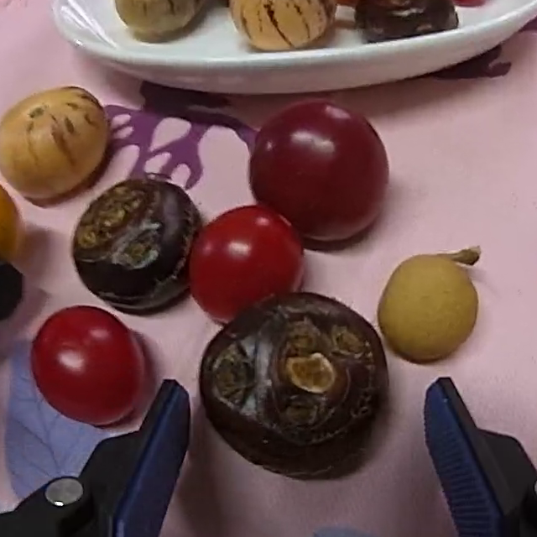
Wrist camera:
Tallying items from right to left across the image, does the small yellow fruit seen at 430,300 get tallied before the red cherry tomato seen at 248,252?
Yes
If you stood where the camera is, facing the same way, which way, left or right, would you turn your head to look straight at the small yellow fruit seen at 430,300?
Right
